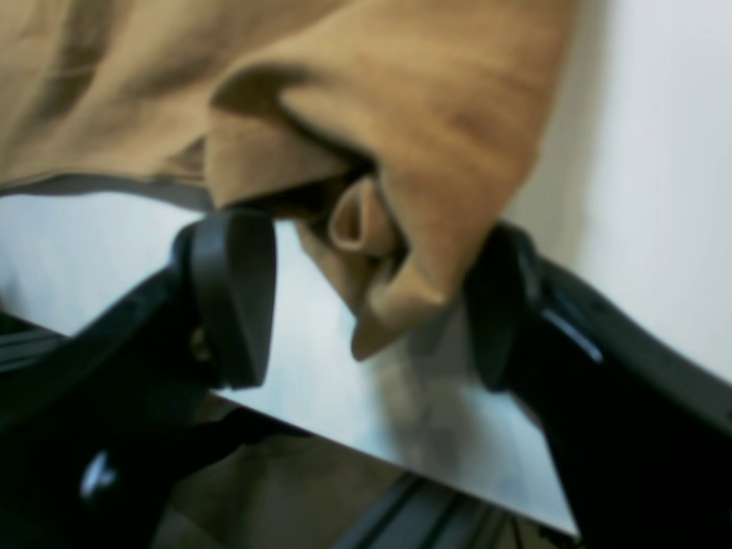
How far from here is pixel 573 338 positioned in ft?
0.227

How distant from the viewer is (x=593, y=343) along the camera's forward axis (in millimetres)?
66

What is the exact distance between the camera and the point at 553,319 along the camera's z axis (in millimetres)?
73

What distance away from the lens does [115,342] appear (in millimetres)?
67

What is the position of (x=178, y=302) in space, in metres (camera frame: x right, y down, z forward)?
(-0.036, 0.005, 0.081)

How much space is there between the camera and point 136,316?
0.074 metres

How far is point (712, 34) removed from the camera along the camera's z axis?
0.087m

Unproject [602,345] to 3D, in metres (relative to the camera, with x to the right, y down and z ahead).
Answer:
(0.037, 0.011, 0.065)

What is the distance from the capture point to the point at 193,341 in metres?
0.085

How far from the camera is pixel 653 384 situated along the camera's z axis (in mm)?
57

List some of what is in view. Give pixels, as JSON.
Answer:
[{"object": "t-shirt", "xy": [406, 153]}]
